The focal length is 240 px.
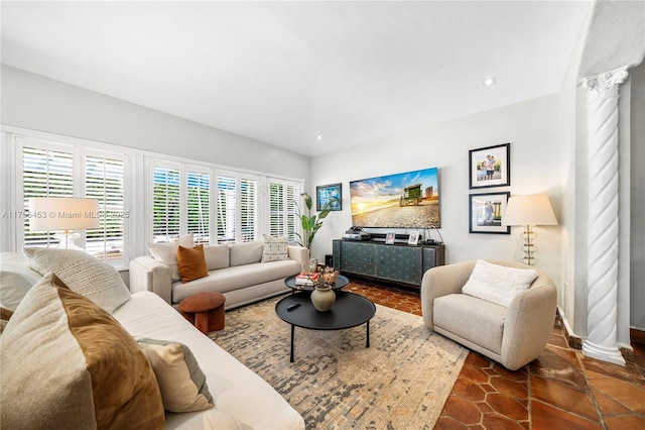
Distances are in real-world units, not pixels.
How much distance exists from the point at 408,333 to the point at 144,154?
4.08m

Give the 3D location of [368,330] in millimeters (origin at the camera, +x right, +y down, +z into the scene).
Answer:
(417, 1048, 2178)

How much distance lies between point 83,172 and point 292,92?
2.75 meters

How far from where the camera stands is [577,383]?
175 centimetres

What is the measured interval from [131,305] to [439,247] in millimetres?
3815

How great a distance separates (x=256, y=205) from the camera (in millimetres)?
4852

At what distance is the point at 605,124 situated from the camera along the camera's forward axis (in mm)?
2016

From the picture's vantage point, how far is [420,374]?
6.02ft

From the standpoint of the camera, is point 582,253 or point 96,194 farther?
point 96,194

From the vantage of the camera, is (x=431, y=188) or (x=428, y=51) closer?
(x=428, y=51)

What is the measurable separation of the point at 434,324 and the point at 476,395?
2.58ft

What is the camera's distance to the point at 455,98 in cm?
315

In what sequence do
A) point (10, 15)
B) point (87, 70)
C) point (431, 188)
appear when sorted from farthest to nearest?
point (431, 188), point (87, 70), point (10, 15)

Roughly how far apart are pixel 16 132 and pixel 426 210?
5257 mm

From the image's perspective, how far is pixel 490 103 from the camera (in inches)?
130

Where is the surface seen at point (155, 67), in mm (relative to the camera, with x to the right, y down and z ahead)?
(-1739, -1540, 2500)

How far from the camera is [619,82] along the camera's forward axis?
6.43 feet

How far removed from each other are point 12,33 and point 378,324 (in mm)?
4357

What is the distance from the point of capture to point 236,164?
175 inches

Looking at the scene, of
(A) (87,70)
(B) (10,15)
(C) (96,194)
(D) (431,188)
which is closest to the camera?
(B) (10,15)

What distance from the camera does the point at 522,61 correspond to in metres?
2.42

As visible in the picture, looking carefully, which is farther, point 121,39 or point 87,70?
point 87,70

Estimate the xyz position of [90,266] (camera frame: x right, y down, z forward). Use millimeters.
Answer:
(-1755, 392, 1812)
